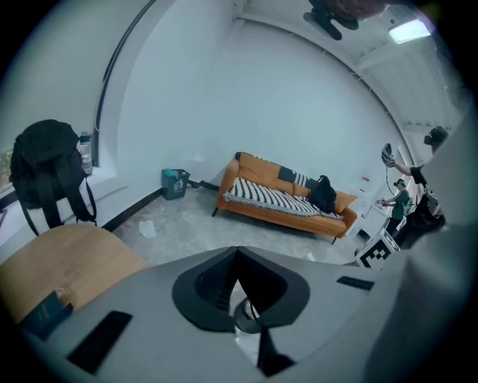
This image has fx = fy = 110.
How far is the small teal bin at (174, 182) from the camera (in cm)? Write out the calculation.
Real size ≈ 26.0 cm
Opposite edges: (161, 184), (187, 184)
Size in the image = 187 − 161 = 26 px
Depth = focal length × real size ÷ size in the image = 110 × 26.0 ÷ 26 = 110.0 cm
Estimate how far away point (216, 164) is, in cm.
146.0
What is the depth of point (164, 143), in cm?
87.8
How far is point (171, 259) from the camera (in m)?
0.57
